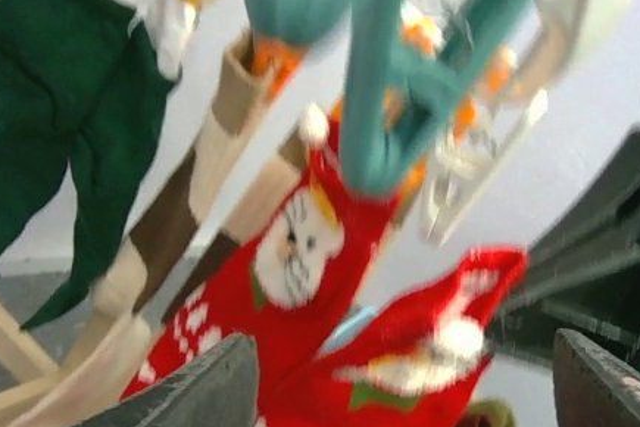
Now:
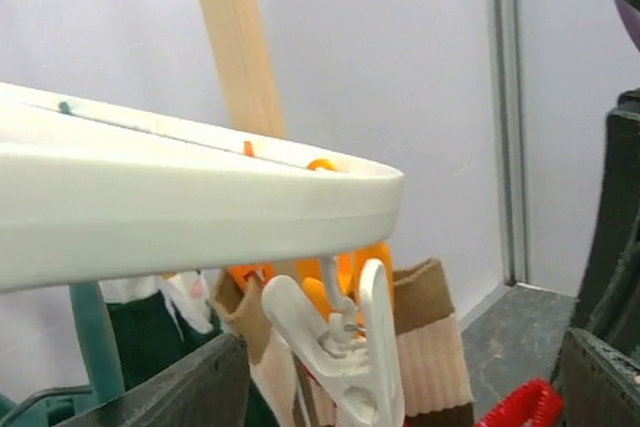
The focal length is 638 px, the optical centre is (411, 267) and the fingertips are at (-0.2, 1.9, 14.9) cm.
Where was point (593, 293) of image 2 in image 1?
[573, 227]
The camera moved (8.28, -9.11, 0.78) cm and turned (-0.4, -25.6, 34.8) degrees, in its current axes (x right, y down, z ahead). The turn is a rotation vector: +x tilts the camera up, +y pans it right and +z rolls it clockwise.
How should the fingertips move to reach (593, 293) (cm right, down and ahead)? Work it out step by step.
Match in image 1: (573, 227)
Lens distortion: small
With the camera's turn undone = (573, 227) rotated by (0.4, 25.6, -34.8) degrees = (848, 9)
Parallax in y = 9 - 293 = -284 px
Pixels from centre = 9 - 267 = -258 px
Depth = (focal length * move down - pixels from centre * move ahead) / parallax = (638 * (-9.11) - (-258) * 0.78) / (-284) = (-5812.18 - (-201.24)) / (-284) = -5610.94 / (-284) = 19.8 cm
Right of the camera = (x - centre x) * depth / focal length = (593 - 411) * 19.8 / 638 = 5.6 cm
Down from the camera = (y - centre y) * depth / focal length = (293 - 267) * 19.8 / 638 = 0.8 cm
Offset = (right, down, depth) - fingertips = (5.6, 0.8, 19.8) - (-0.2, 1.9, 14.9) = (5.8, -1.1, 4.9) cm
Between the fingers? no
